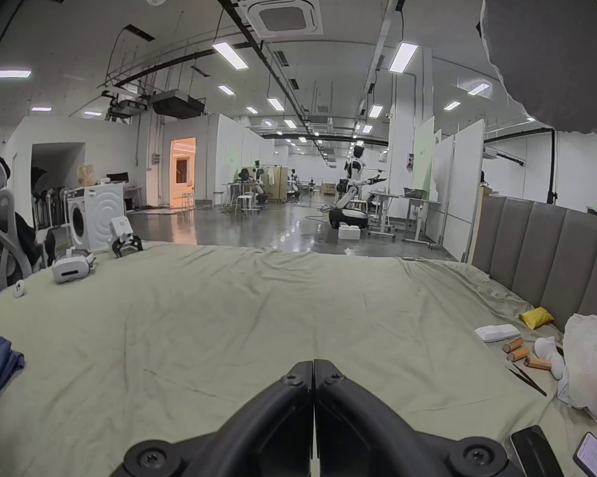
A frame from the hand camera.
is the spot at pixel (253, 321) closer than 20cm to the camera No.
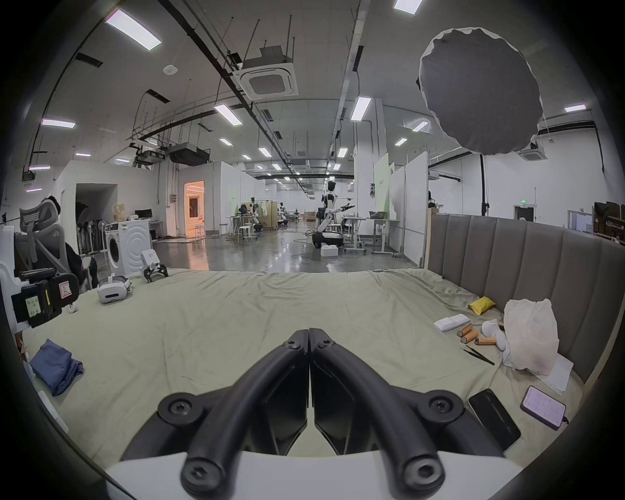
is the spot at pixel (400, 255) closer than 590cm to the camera Yes.
